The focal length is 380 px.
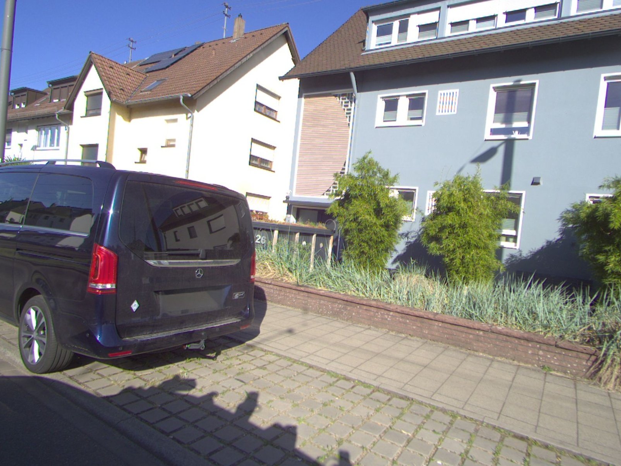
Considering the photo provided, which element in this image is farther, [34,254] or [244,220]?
[244,220]

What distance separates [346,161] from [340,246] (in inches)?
111

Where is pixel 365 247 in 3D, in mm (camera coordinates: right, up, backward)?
(1454, -364, -9877)

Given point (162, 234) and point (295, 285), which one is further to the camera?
point (295, 285)

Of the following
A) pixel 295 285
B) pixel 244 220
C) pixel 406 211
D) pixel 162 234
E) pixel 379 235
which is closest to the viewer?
pixel 162 234

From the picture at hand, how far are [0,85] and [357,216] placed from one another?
1247 cm

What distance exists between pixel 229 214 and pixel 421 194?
864 centimetres

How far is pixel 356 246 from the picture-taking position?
10.1 metres

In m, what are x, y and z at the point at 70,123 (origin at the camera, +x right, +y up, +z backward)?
(-14.47, 6.39, -24.47)

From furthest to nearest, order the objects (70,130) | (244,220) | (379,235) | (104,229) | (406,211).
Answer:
(70,130) → (406,211) → (379,235) → (244,220) → (104,229)

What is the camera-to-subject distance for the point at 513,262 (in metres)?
10.0

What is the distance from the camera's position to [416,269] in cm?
979

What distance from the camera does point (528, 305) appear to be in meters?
5.17

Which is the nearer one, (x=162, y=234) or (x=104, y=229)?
(x=104, y=229)

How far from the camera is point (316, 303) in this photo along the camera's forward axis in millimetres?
6497

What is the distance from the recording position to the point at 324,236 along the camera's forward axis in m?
10.5

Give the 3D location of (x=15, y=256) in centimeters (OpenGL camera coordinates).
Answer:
(-275, -22, -379)

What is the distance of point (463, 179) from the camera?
894cm

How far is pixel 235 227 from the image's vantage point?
4.12m

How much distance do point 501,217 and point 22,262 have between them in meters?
8.74

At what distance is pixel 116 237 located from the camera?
314 cm

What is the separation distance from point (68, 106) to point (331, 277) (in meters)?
21.5

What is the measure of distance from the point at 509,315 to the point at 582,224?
4.00m
